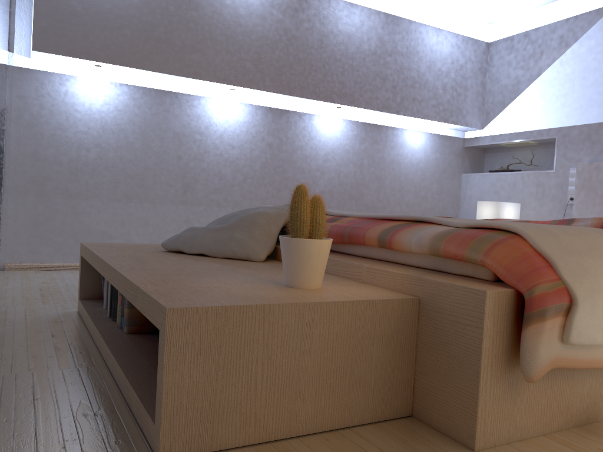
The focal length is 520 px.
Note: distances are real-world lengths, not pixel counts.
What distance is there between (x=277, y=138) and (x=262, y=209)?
2212 mm

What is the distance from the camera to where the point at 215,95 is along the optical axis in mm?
3970

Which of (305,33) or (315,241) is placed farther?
(305,33)

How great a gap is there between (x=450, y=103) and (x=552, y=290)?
397cm

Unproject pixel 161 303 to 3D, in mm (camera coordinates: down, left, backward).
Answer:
(157, 283, -1057)

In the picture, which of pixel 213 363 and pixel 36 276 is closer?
pixel 213 363

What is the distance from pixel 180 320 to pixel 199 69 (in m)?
2.98

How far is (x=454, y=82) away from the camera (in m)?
4.83

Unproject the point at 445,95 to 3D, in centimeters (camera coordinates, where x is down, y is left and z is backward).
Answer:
(-120, -132, -479)

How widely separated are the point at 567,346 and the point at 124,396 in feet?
3.57

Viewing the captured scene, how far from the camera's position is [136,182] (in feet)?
12.2

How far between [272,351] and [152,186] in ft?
9.50

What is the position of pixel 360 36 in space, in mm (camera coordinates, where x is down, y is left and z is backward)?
(-1564, -483, -4301)

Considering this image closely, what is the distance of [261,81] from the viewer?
12.8 feet

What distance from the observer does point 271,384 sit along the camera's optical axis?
1.13m

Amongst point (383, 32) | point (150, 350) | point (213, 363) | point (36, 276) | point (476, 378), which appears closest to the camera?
point (213, 363)

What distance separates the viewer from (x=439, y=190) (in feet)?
16.8

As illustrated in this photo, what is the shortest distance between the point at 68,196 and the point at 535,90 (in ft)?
12.7

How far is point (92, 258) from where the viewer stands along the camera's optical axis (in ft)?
6.40

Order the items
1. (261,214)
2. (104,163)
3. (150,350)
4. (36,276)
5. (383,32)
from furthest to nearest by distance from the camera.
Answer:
(383,32), (104,163), (36,276), (261,214), (150,350)

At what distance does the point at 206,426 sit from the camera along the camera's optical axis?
107cm

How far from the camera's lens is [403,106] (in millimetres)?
4561

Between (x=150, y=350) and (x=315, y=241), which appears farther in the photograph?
(x=150, y=350)
